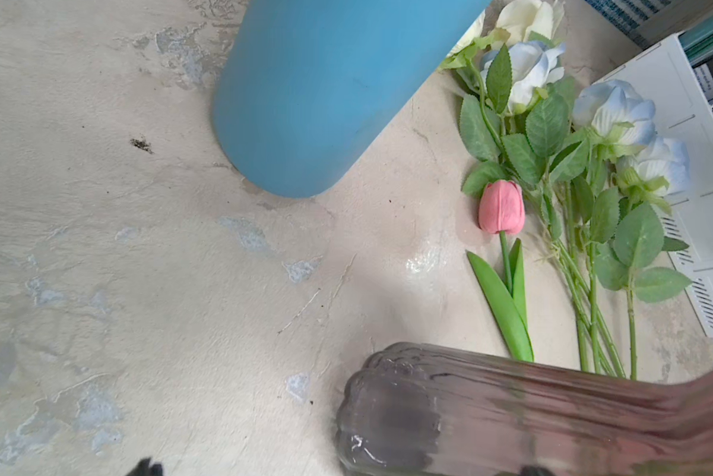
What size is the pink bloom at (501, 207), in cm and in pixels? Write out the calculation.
Real size ≈ 3.9 cm
Endpoints: (501, 180), (501, 230)
Size in the image = 230 - 180 = 50 px
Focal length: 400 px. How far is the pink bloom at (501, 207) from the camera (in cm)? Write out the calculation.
Distance from the camera = focal length * real size / size in the image = 400 * 3.9 / 50 = 31.2 cm
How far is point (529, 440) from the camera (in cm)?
14.9
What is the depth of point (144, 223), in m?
0.229
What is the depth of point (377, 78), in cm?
16.4
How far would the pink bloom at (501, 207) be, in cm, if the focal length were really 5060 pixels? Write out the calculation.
Distance from the camera = focal length * real size / size in the image = 5060 * 3.9 / 50 = 394.7 cm
